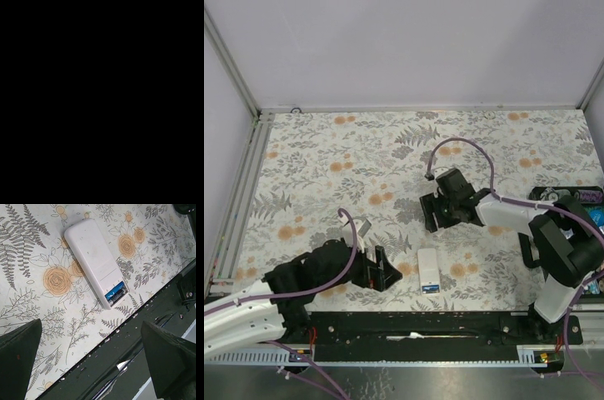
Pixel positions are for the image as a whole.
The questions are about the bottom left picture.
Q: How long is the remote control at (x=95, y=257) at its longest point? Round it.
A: roughly 13cm
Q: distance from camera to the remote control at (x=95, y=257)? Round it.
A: roughly 25cm
